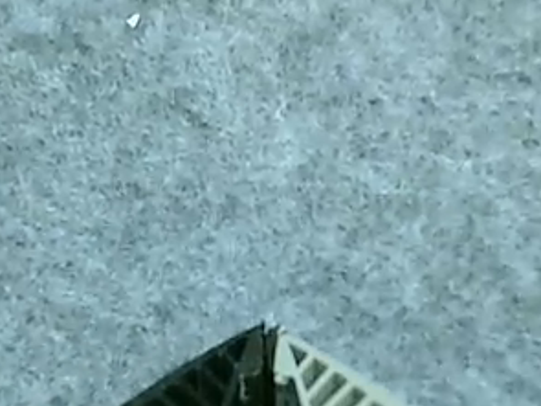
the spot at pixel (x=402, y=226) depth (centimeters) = 12.2
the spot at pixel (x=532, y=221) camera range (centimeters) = 11.8
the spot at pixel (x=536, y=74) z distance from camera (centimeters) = 11.9
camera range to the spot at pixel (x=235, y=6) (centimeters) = 13.1
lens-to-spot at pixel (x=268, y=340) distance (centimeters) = 12.3
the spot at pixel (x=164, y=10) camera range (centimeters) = 13.4
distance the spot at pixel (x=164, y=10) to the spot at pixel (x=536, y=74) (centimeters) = 5.8
